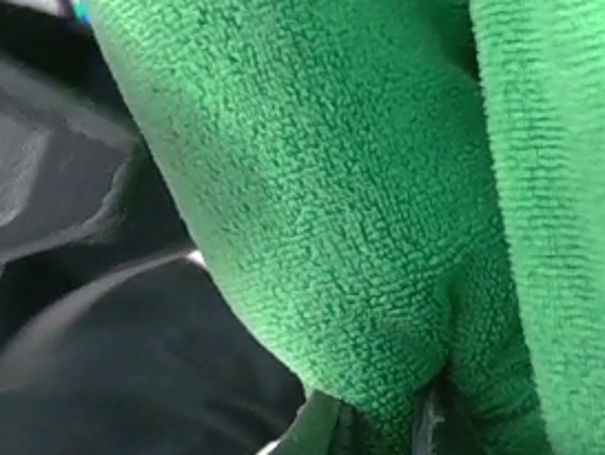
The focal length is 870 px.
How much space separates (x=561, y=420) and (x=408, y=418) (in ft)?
0.070

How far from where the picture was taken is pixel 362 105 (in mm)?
119

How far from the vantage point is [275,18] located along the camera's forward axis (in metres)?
0.118

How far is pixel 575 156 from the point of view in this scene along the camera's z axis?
0.299 feet

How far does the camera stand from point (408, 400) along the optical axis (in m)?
0.123

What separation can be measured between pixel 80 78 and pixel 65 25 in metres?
0.014

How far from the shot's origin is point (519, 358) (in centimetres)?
12.8

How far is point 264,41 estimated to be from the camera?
0.119m

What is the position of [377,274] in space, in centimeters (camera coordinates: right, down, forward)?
(1.1, 0.7, 12.1)

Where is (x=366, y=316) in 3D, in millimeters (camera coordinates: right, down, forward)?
(9, 13, 123)

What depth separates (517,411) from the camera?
0.430 ft

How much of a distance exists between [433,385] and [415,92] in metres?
0.043

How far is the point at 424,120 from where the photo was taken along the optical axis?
0.120 metres

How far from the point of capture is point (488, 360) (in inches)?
5.04

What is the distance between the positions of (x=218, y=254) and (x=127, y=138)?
2.2cm

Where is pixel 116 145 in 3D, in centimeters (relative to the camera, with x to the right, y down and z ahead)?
(-2.4, -1.1, 11.9)
